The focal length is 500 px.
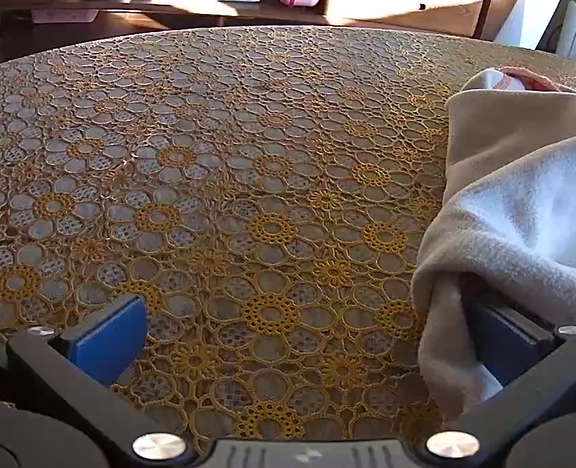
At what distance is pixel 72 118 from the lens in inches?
10.11

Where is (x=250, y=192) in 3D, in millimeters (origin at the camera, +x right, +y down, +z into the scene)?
(-17, -19, 228)

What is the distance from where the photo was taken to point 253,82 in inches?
12.35

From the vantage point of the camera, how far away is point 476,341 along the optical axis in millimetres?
125

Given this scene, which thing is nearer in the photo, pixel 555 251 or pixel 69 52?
pixel 555 251

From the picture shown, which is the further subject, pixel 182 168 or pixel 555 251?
pixel 182 168

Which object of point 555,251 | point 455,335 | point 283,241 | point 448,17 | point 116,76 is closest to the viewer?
point 455,335

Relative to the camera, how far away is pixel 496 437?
2.55 inches

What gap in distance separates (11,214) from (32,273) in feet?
0.127

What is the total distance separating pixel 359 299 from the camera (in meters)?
0.188

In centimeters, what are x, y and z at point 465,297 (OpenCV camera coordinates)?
(4.9, 1.9, 13.4)

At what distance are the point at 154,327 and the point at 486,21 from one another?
1.624 m

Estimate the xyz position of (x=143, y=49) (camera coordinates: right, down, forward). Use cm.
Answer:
(-10.6, -13.1, 33.5)

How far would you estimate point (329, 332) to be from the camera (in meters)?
0.175

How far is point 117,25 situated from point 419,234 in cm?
166.3

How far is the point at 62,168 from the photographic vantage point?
22.4cm

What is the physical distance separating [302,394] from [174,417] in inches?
1.60

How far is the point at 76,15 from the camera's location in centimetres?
153.3

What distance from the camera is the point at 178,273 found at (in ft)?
0.614

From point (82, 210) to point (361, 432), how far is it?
5.68 inches

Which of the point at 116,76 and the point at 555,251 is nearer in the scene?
the point at 555,251

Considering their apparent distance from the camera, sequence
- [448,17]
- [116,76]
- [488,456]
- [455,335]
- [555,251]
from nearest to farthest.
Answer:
[488,456]
[455,335]
[555,251]
[116,76]
[448,17]

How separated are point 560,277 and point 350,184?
123mm
